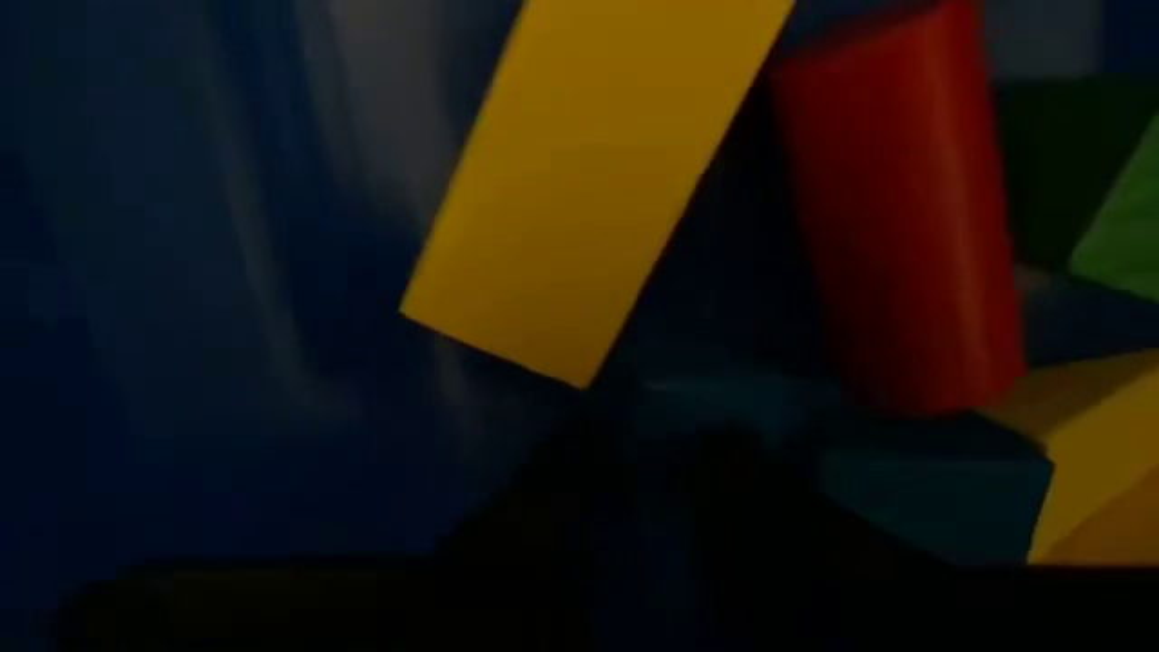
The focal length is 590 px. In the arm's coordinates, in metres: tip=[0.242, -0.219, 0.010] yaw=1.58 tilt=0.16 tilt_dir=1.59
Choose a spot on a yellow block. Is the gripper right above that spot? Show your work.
Yellow block: pixel (625, 75)
Going straight down, the gripper lands at: (643, 427)
Gap right in the picture ≈ -0.010 m
Gap up in the picture ≈ 0.059 m
Picture right, in the arm's axes = (cos(yaw), sin(yaw)) = (cos(1.58), sin(1.58)) = (-0.009, 1.000)
Picture up, in the arm's axes = (-sin(yaw), cos(yaw)) = (-1.000, -0.009)
Move = gap right * picture right + gap up * picture up = -0.010 * (-0.009, 1.000) + 0.059 * (-1.000, -0.009) = (-0.059, -0.011) m
New position = tip + move = (0.242, -0.219) + (-0.059, -0.011) = (0.183, -0.230) m
Distance to move = sqrt((-0.059)^2 + (-0.011)^2) = 0.060 m
Lined up (within 0.02 m)? 0.060 >= 0.02, so no
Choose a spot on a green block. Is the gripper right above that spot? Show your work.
Green block: pixel (1072, 124)
Going straight down, the gripper lands at: (643, 427)
Gap right in the picture ≈ 0.056 m
Gap up in the picture ≈ 0.054 m
Picture right, in the arm's axes = (cos(yaw), sin(yaw)) = (cos(1.58), sin(1.58)) = (-0.009, 1.000)
Picture up, in the arm's axes = (-sin(yaw), cos(yaw)) = (-1.000, -0.009)
Move = gap right * picture right + gap up * picture up = 0.056 * (-0.009, 1.000) + 0.054 * (-1.000, -0.009) = (-0.055, 0.056) m
New position = tip + move = (0.242, -0.219) + (-0.055, 0.056) = (0.187, -0.163) m
Distance to move = sqrt((-0.055)^2 + 0.056^2) = 0.078 m
Lined up (within 0.02 m)? 0.078 >= 0.02, so no
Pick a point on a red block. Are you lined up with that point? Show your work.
Red block: pixel (882, 89)
Going straight down, the gripper lands at: (643, 427)
Gap right in the picture ≈ 0.022 m
Gap up in the picture ≈ 0.058 m
Picture right, in the arm's axes = (cos(yaw), sin(yaw)) = (cos(1.58), sin(1.58)) = (-0.009, 1.000)
Picture up, in the arm's axes = (-sin(yaw), cos(yaw)) = (-1.000, -0.009)
Move = gap right * picture right + gap up * picture up = 0.022 * (-0.009, 1.000) + 0.058 * (-1.000, -0.009) = (-0.058, 0.021) m
New position = tip + move = (0.242, -0.219) + (-0.058, 0.021) = (0.184, -0.198) m
Distance to move = sqrt((-0.058)^2 + 0.021^2) = 0.062 m
Lined up (within 0.02 m)? 0.062 >= 0.02, so no
